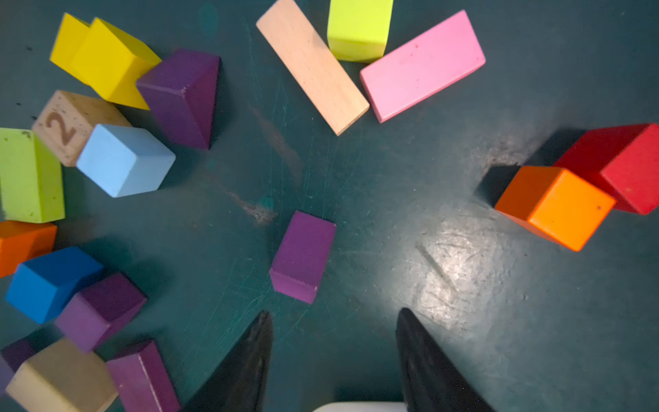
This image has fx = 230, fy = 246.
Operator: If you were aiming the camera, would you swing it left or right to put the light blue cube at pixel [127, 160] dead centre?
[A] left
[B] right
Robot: A
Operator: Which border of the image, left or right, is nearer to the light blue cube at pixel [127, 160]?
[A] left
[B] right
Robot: A
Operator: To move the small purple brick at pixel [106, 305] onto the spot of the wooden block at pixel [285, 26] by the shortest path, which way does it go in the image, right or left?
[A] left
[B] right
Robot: B
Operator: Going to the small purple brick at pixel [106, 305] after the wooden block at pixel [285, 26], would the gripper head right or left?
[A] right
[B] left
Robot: B
